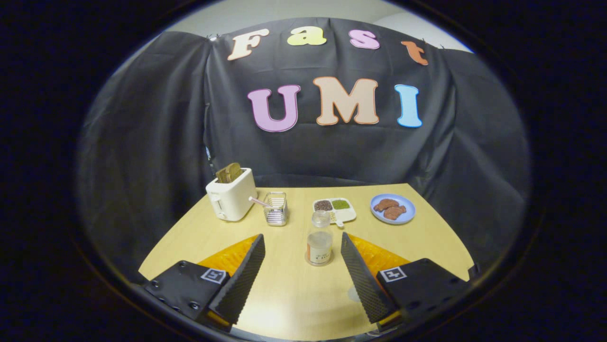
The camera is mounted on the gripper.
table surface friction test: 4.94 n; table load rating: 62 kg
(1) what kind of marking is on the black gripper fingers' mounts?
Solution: each one has a small black and white square tag on it.
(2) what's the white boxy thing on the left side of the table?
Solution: a toaster
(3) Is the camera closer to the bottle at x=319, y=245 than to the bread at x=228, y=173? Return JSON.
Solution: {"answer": true}
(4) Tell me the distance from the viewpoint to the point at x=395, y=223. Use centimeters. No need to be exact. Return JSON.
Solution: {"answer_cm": 46}
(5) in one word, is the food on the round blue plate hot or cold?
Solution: unknown
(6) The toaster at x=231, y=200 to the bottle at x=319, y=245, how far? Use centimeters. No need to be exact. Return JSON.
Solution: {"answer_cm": 34}
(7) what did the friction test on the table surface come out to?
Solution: the table surface friction test came out to 4.94 n.
